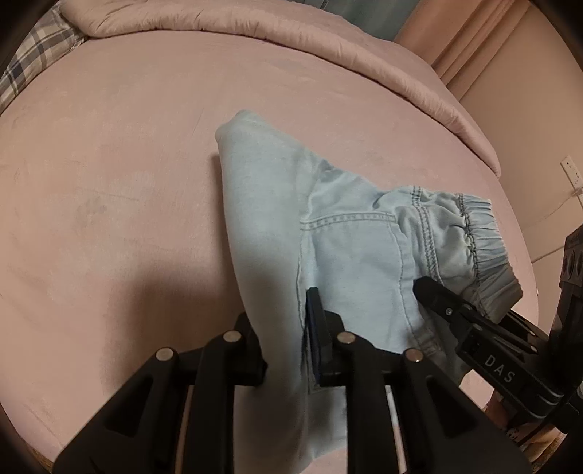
Does the surface at (438, 119) sit beyond the 390 millimeters mark from the camera? Return JSON.
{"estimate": true}
Give the depth of the surface at (231, 182) relative to the camera. Answer in millimetres. Return JSON.
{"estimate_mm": 106}
depth from camera for the surface at (387, 313)
Answer in millimetres. Return JSON.
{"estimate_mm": 124}
